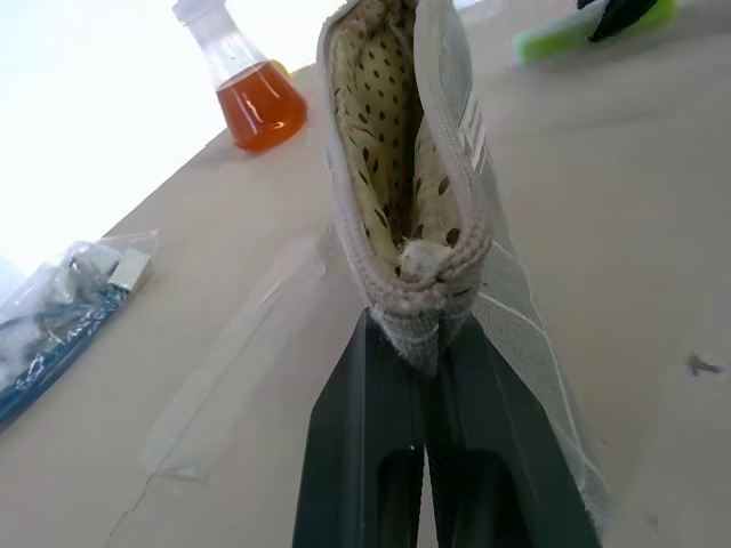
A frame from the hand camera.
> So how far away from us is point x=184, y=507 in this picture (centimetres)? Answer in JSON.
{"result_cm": 18.5}
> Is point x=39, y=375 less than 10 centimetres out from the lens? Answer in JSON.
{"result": false}
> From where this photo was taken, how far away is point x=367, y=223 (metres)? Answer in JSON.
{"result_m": 0.072}
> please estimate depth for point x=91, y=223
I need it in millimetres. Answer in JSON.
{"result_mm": 682}
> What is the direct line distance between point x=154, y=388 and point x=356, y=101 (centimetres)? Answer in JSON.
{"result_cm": 21.9}
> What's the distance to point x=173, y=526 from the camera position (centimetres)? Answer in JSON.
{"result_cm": 18.1}
